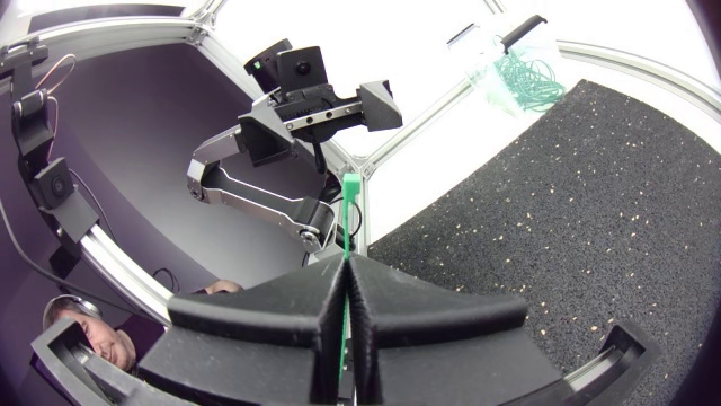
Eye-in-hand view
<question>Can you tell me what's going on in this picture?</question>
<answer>A black gripper holds a thin green strip in a metal-framed workspace with another robot arm, a dark speckled mat, a clear container of green strands, and a person wearing headphones at the lower left.</answer>
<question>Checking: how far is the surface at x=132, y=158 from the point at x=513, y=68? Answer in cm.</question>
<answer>170.9 cm</answer>
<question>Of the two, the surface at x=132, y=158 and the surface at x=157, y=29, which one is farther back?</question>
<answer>the surface at x=132, y=158</answer>
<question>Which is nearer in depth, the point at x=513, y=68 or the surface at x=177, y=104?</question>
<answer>the point at x=513, y=68</answer>
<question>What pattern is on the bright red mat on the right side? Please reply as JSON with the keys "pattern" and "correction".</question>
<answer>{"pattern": "small pale speckles", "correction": "the mat is black or dark grey, not bright red"}</answer>
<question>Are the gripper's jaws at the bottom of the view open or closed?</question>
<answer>Closed, pinching something thin</answer>
